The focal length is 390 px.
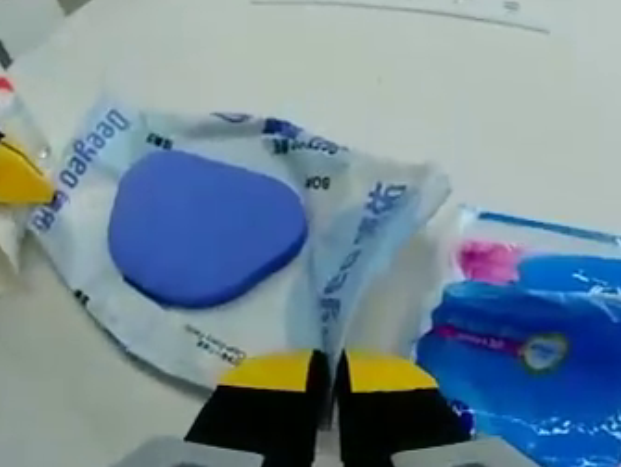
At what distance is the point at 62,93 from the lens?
332 millimetres

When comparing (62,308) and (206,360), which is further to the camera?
(62,308)

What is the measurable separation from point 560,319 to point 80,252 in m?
0.223

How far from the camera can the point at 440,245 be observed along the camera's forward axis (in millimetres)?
163

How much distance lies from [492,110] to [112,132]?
9.06 inches

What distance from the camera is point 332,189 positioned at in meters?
0.164

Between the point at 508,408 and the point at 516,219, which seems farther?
the point at 516,219

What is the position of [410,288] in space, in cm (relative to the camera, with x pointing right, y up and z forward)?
(4.0, -2.3, 15.6)

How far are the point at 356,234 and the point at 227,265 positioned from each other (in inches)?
2.30

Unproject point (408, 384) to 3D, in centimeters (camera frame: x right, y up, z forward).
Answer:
(2.4, -3.9, 9.1)

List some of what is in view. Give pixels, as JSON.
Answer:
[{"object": "clear packet", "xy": [214, 236]}]

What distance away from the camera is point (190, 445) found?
0.222ft

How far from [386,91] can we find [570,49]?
15.5 centimetres

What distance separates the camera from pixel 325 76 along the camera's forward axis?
9.70 inches

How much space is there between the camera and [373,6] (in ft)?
0.975

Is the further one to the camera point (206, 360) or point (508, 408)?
point (206, 360)

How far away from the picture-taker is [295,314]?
0.150 metres

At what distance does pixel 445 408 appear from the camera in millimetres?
81
